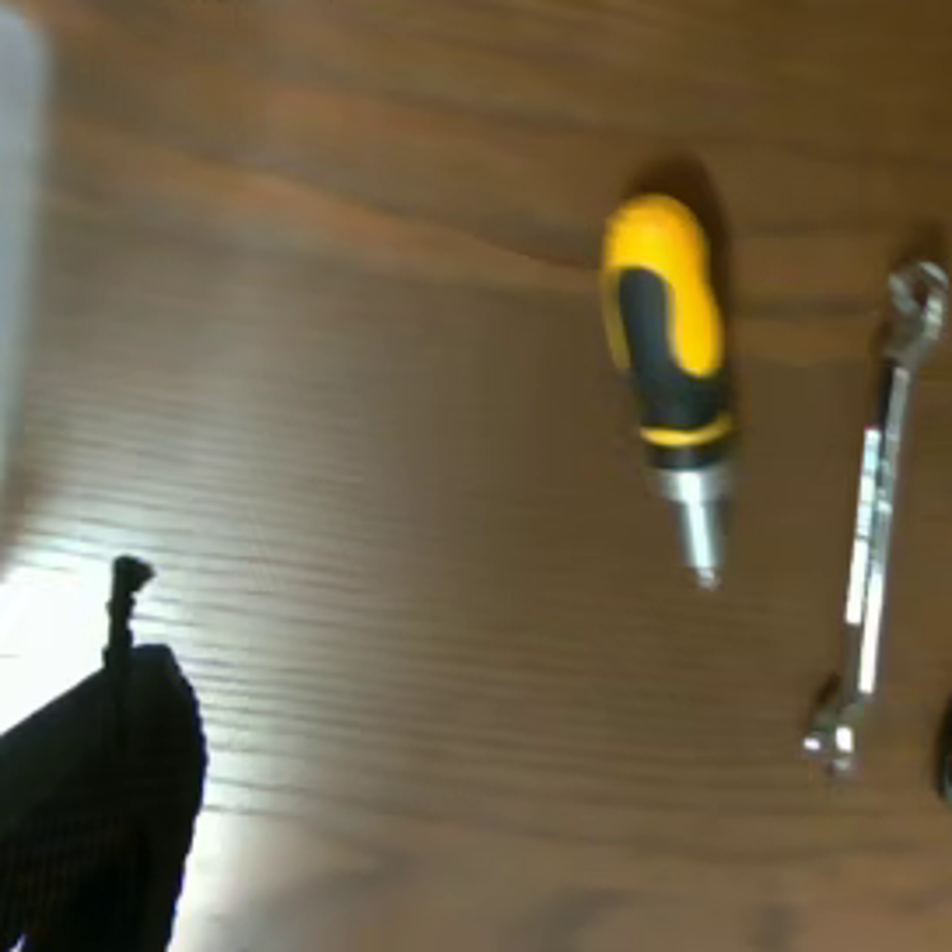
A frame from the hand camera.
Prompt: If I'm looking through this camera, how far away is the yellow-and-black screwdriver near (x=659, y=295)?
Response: 29.9 cm

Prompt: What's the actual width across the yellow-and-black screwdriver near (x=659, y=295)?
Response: 2.5 cm

